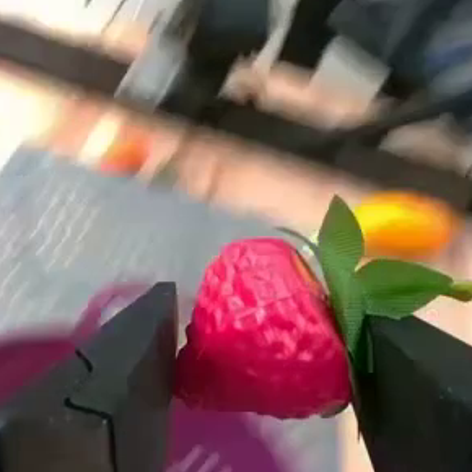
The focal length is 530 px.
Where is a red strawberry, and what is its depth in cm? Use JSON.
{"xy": [261, 362], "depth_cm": 8.6}
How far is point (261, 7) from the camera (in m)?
0.500
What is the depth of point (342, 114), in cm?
65.7
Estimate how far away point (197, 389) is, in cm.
9.3
